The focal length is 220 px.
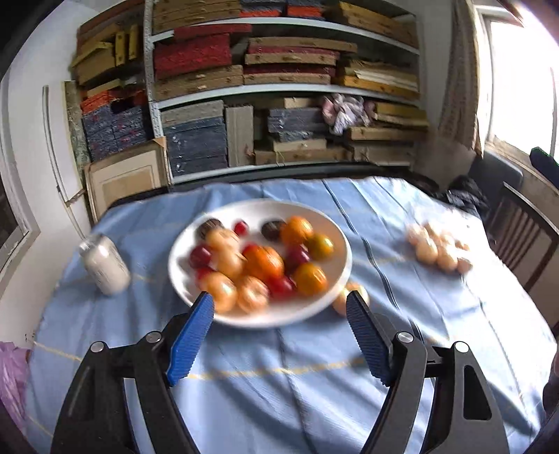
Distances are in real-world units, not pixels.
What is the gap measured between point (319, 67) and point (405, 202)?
1.14m

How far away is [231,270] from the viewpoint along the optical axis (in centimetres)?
25.9

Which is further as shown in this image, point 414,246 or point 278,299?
point 414,246

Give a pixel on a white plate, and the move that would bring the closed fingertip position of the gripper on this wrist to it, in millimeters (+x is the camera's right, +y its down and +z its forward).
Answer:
(265, 319), offset (-15, 53, 88)

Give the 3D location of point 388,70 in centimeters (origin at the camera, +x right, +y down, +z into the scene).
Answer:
(78.2, -121.0, 104.9)

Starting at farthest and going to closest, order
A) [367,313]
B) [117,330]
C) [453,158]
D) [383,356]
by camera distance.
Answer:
[453,158] → [117,330] → [367,313] → [383,356]

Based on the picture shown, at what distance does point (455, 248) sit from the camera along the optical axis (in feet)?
0.94

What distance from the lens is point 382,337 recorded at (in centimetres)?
6.9

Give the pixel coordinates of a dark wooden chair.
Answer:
(523,237)

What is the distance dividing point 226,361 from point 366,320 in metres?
0.18

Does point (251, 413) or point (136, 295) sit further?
point (136, 295)

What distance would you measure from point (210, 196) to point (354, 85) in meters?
1.19

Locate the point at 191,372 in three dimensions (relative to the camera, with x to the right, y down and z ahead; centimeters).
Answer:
(-9.7, 14.6, 18.6)

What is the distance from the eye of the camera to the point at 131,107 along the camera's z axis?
984mm

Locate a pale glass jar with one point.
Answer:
[104, 265]

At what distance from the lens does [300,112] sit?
1191mm

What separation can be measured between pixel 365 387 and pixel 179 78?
4.729 ft

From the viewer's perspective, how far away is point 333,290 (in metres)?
0.23

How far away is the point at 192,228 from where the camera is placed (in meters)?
0.34

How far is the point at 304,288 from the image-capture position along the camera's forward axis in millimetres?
245
